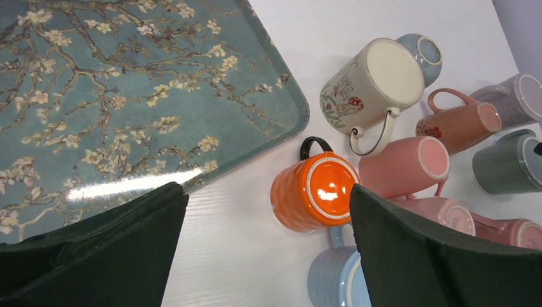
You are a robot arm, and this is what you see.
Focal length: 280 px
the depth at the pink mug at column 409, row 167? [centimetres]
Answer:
35.5 centimetres
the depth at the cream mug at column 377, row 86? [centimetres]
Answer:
34.1 centimetres
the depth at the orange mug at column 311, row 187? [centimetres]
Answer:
29.9 centimetres
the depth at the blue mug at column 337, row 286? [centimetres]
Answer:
28.2 centimetres
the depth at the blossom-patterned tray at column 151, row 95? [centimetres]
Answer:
33.9 centimetres
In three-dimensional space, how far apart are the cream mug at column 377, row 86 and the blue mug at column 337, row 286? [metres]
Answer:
0.235 metres
